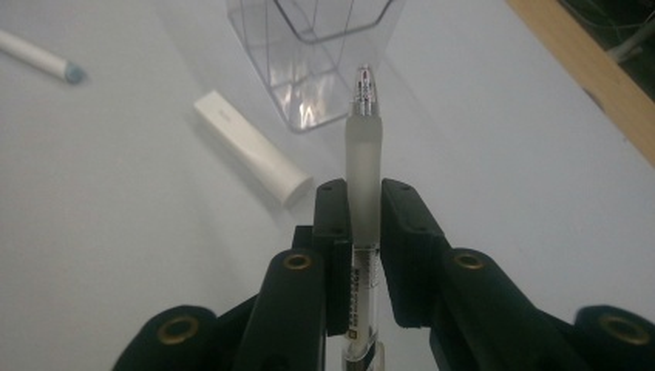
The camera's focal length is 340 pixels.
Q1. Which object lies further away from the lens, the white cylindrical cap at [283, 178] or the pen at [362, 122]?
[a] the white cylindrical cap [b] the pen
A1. [a]

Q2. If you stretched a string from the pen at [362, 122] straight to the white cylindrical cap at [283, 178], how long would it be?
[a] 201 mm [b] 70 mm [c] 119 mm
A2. [c]

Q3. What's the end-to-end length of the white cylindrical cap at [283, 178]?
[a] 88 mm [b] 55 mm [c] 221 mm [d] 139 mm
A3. [a]

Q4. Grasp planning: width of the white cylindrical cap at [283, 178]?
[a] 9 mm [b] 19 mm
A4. [b]

